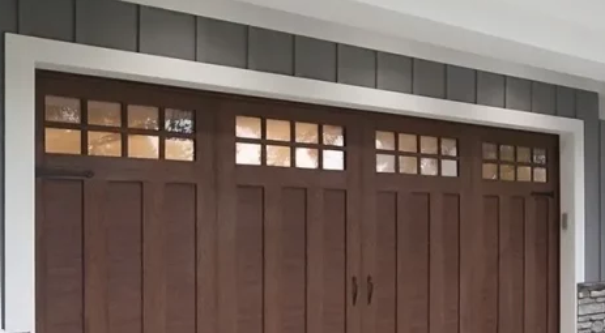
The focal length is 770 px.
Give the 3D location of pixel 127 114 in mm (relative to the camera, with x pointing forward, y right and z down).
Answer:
(4896, -1086, -316)

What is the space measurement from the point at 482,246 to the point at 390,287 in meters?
1.20

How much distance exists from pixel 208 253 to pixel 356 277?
133 centimetres

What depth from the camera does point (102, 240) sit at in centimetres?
471

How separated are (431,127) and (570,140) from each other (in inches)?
70.1

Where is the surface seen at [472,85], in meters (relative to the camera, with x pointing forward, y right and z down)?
(6.69, 1.47, -0.69)

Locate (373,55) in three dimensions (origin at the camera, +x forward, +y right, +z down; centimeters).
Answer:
(599, 54, -84)

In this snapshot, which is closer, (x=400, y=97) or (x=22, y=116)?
(x=22, y=116)

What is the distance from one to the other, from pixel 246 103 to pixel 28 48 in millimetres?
1556

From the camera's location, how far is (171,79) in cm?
488

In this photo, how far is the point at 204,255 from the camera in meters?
5.11

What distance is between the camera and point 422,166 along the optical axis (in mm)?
6495

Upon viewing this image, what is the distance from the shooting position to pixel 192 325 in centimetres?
503

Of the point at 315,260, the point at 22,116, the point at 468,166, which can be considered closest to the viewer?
the point at 22,116

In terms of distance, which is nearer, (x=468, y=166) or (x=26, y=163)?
(x=26, y=163)

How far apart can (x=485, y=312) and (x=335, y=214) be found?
1.96 m

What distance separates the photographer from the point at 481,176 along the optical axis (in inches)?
272

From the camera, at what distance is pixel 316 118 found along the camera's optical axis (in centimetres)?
583

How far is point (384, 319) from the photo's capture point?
608 cm

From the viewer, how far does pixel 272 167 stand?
5.54 metres

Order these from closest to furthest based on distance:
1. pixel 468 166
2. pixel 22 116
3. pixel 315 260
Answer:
pixel 22 116
pixel 315 260
pixel 468 166

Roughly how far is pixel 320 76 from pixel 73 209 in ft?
6.67

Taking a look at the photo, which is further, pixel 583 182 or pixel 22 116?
pixel 583 182
